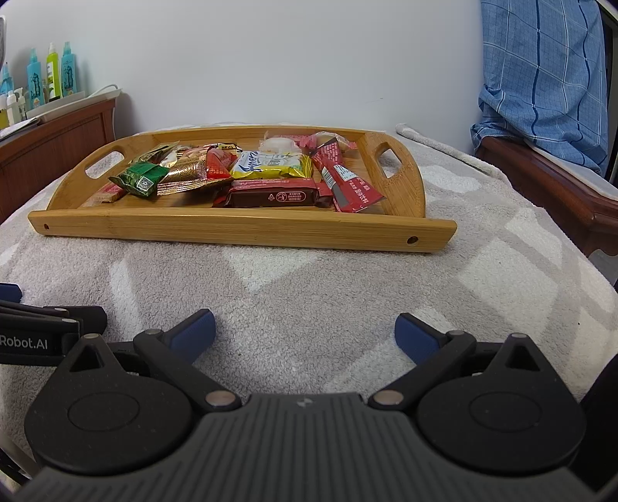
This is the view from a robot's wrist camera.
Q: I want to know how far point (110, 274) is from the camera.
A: 176 mm
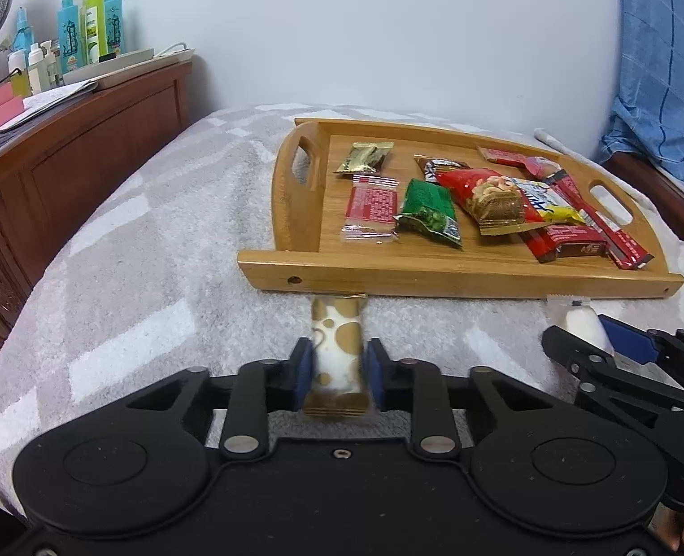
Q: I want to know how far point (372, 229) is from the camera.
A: 223 mm
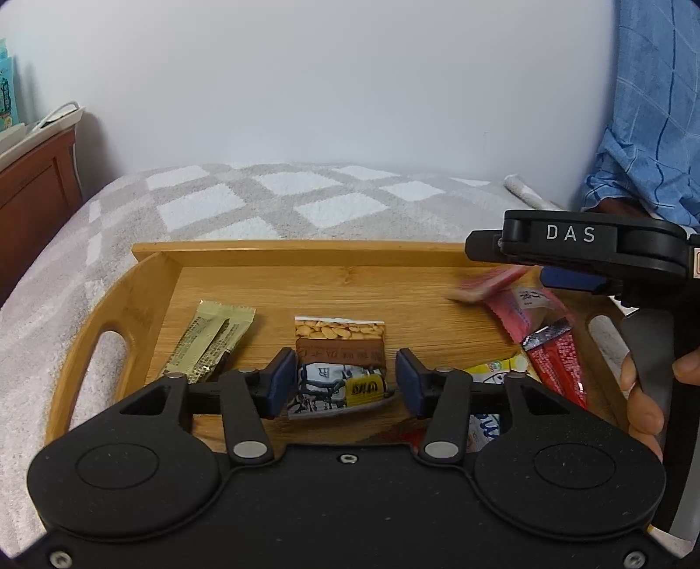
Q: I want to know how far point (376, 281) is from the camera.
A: 237 mm
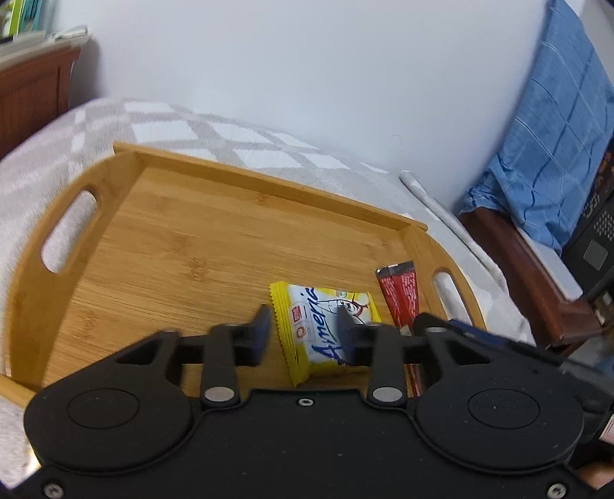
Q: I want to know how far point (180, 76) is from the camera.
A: 459 mm
